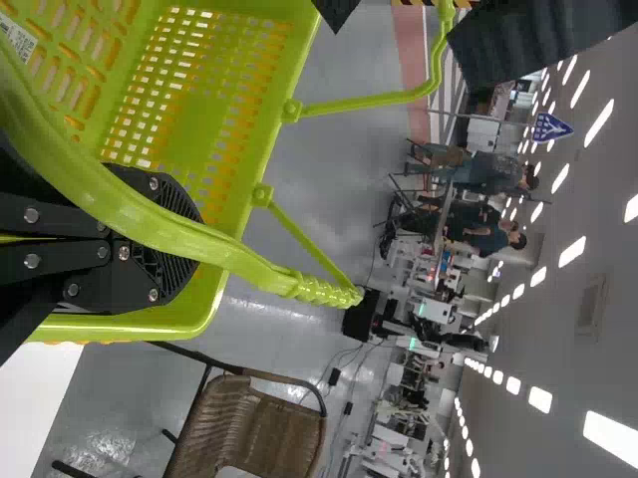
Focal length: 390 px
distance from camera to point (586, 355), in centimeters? Approximately 447 cm.
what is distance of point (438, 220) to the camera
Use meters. Around 5.08 m.
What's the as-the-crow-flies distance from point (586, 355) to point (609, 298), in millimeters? I get 714 mm.
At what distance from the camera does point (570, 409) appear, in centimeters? Point (570, 409) sits about 448 cm away.
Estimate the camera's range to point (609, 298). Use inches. Roughly 170 in.
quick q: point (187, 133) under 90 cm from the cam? Yes.
